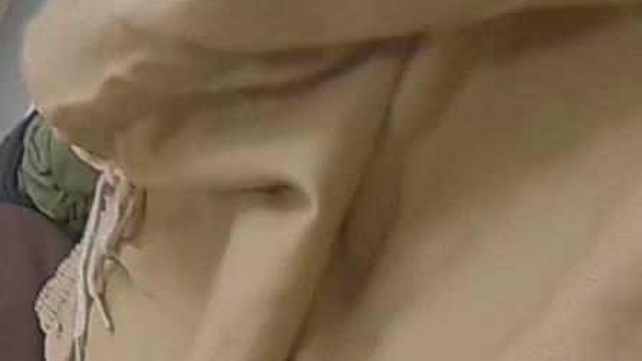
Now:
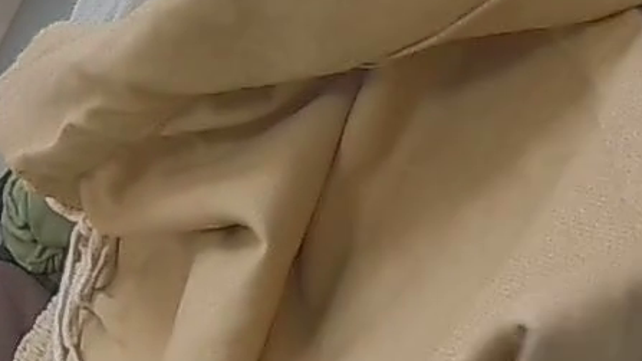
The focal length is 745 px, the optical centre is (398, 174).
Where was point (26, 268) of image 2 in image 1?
[47, 214]
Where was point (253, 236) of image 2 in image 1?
[302, 198]
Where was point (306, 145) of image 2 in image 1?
[356, 109]
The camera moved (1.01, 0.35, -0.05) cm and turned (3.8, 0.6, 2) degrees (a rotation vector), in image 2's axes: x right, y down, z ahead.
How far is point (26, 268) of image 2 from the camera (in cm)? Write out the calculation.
Same point in image 1: (47, 214)
Lens distortion: too large to triangulate
Depth ≈ 47.2 cm
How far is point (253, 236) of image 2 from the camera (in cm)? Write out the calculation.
Same point in image 1: (302, 198)
Lens distortion: small
With the camera's turn undone = (302, 198) rotated by (-3.8, -0.6, -2) degrees = (295, 251)
Shift in x = 295 - 253 = 42 px
Pixels from centre = 295 - 398 = -103 px
Depth = (focal length * move right - pixels from centre * move ahead) / shift = (745 * 1.01 - (-103) * (-0.05)) / 42 = (752.45 - 5.15) / 42 = 747.3 / 42 = 17.8 cm
